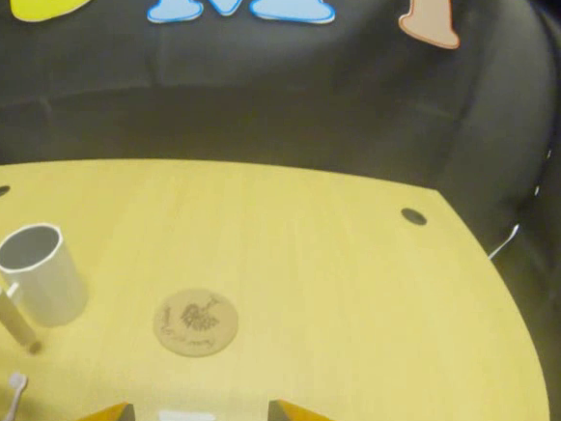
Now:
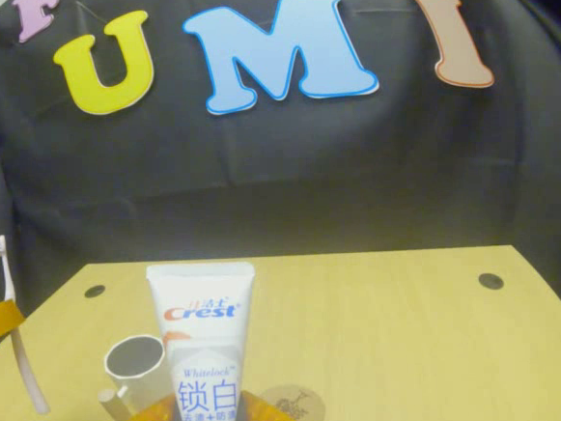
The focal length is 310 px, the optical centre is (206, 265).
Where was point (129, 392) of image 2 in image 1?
[21, 290]
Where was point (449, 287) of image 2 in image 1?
[371, 214]
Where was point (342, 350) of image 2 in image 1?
[255, 258]
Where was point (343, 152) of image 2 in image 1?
[280, 69]
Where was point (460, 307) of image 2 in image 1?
[381, 235]
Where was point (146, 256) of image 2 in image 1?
[57, 156]
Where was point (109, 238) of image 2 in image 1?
[19, 143]
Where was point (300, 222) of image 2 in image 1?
[222, 132]
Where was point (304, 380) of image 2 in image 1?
[214, 286]
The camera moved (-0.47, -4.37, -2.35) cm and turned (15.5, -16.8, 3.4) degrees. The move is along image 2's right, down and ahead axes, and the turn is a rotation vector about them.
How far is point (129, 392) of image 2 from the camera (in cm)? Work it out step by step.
Match in image 1: (21, 290)
Lens distortion: too large to triangulate
Depth ≈ 30.9 cm
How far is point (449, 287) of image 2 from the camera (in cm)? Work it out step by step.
Match in image 1: (371, 214)
Lens distortion: too large to triangulate
Depth ≈ 43.0 cm
